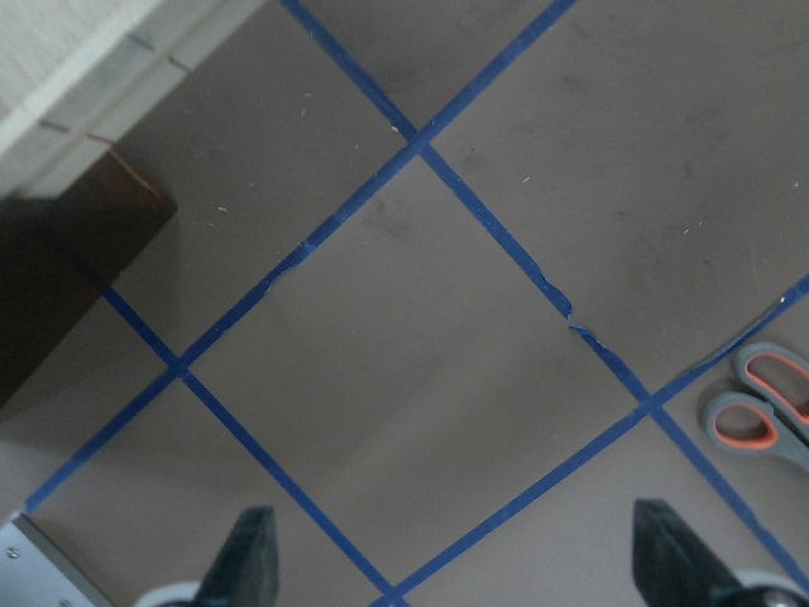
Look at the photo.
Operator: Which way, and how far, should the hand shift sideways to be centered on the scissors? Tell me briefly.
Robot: Measured left/right from the fingertips, the scissors sits 0.236 m right.
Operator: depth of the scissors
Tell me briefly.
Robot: The range from the camera to the scissors is 0.389 m.
